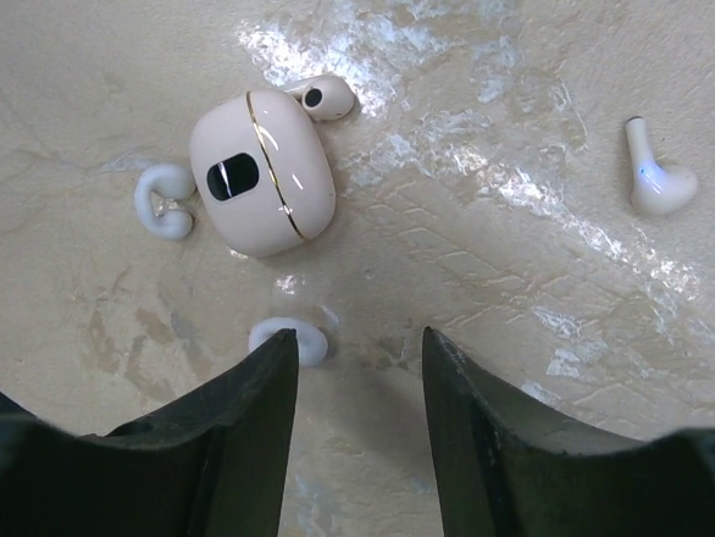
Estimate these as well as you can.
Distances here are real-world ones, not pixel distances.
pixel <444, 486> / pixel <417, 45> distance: 5.5 inches
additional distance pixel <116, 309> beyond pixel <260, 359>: 3.2 inches
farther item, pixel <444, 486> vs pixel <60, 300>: Pixel <60, 300>
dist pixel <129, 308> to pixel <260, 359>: 4.2 inches
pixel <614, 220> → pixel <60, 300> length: 8.5 inches
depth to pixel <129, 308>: 7.7 inches
